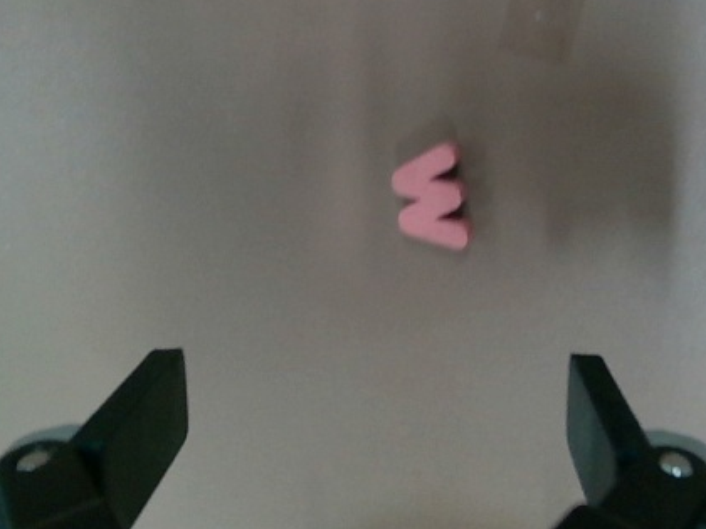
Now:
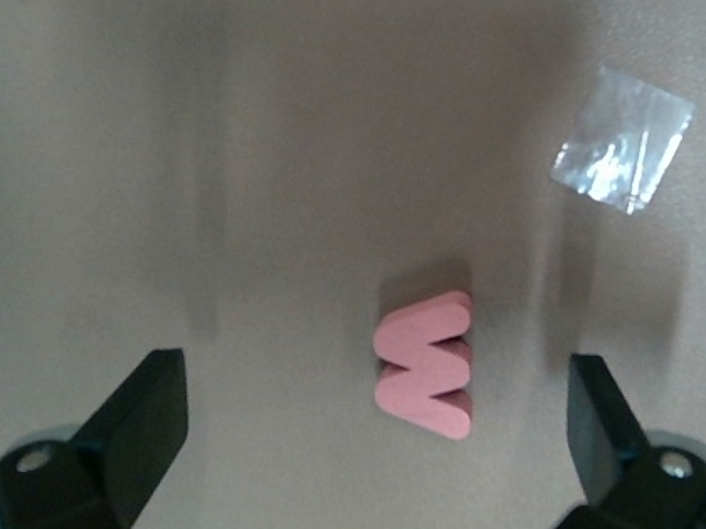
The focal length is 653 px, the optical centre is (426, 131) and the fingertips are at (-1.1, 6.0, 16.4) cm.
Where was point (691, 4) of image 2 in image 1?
out of view
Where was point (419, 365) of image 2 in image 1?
[425, 197]
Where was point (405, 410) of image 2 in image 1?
[420, 232]
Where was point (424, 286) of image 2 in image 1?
[424, 142]
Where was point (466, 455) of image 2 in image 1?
[469, 265]
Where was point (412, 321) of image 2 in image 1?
[416, 165]
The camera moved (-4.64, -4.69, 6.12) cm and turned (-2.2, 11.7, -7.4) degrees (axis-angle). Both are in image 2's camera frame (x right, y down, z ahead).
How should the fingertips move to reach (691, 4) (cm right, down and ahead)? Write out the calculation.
In image 1: out of view, so can't triangulate
Depth by eye ≈ 14.7 cm
Right of the camera = (x - centre x) × depth / focal length = (691 - 426) × 14.7 / 653 = 6.0 cm
Down from the camera = (y - centre y) × depth / focal length = (4 - 131) × 14.7 / 653 = -2.9 cm
Offset = (right, down, depth) - fingertips = (6.0, -2.9, 14.7) - (-1.1, 6.0, 16.4) = (7.1, -8.9, -1.7) cm
Is that point where the fingertips would close? no
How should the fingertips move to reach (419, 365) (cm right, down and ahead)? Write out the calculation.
In image 1: (425, 197)
Lens distortion: small
Corrected for the turn = (425, 197) rotated by (2.2, -11.7, 7.4) degrees = (283, 164)
Disparity in y = 164 - 365 = -201 px
Pixels from centre = 164 - 131 = 33 px
Depth = (focal length × move down - pixels from centre × move ahead) / disparity = (653 × (-4.69) - 33 × 6.12) / (-201) = (-3062.57 - 201.96) / (-201) = -3264.53 / (-201) = 16.2 cm
Right of the camera = (x - centre x) × depth / focal length = (419 - 426) × 16.2 / 653 = -0.2 cm
Down from the camera = (y - centre y) × depth / focal length = (365 - 131) × 16.2 / 653 = 5.8 cm
Offset = (right, down, depth) - fingertips = (-0.2, 5.8, 16.2) - (-1.1, 6.0, 16.4) = (0.9, -0.2, -0.2) cm
Is that point where the fingertips would close? yes
